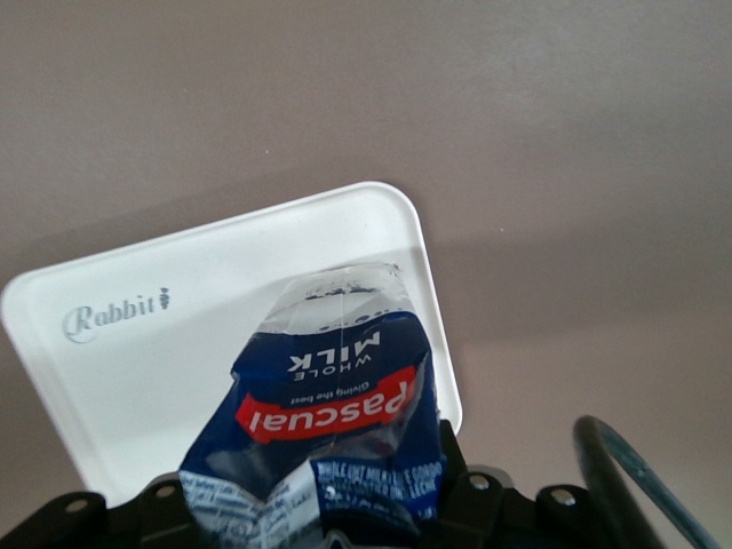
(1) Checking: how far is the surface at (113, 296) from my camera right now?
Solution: I'd say 12.1 inches.
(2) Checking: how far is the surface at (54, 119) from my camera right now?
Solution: I'd say 11.1 inches.
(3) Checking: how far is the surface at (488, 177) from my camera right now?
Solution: I'd say 11.8 inches.
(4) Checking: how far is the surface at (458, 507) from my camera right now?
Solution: I'd say 3.9 inches.
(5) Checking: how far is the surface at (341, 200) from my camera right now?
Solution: I'd say 11.6 inches.
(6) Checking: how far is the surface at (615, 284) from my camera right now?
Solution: I'd say 12.8 inches.
